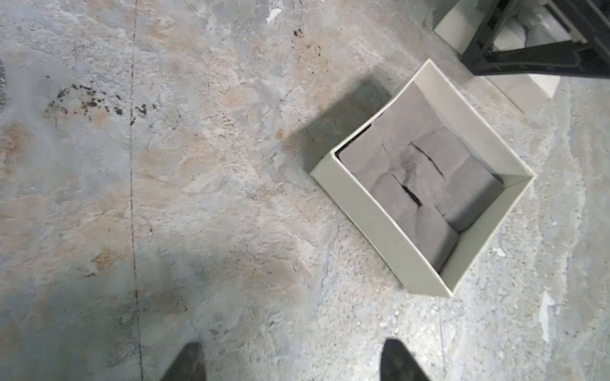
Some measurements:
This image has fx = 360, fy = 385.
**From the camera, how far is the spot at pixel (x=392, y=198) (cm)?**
18.0 cm

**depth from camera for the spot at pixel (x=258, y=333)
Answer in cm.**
16.0 cm

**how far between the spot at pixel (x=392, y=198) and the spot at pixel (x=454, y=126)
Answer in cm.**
5.1 cm

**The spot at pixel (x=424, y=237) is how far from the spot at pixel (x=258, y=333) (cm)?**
8.8 cm

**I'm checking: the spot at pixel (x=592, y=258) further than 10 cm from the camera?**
Yes

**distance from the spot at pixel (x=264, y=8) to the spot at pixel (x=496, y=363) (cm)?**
20.3 cm

